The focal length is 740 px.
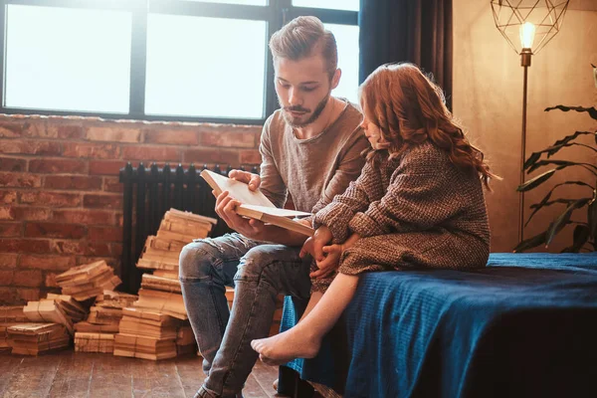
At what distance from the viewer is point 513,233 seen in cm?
380

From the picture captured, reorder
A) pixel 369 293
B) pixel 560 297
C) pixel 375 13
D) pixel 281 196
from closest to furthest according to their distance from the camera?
pixel 560 297, pixel 369 293, pixel 281 196, pixel 375 13

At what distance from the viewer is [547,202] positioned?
363cm

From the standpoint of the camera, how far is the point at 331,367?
5.75 ft

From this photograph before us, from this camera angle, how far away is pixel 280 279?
1885 mm

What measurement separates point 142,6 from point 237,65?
1.75 ft

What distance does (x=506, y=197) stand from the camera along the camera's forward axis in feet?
12.4

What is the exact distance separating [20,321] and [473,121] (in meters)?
2.34

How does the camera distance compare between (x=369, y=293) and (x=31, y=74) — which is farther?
(x=31, y=74)

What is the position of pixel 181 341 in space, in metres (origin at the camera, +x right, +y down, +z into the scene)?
(-0.47, 0.57, 2.96)

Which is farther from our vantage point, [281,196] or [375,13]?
[375,13]

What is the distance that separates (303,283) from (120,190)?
1.75m

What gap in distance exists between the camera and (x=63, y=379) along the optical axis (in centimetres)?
247

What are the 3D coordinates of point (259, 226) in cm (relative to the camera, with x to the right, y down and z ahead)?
(-10, 7, 195)

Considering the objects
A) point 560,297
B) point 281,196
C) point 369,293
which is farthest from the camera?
point 281,196

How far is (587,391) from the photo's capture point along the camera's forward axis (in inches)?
45.6

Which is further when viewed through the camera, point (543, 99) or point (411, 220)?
point (543, 99)

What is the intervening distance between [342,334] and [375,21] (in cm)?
217

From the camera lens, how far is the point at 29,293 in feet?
11.2

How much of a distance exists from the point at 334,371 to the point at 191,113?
86.0 inches

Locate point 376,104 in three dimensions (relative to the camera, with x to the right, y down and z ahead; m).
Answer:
(0.19, -0.23, 1.81)

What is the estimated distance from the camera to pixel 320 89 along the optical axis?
6.87 ft

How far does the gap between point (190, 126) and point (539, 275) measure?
7.20ft
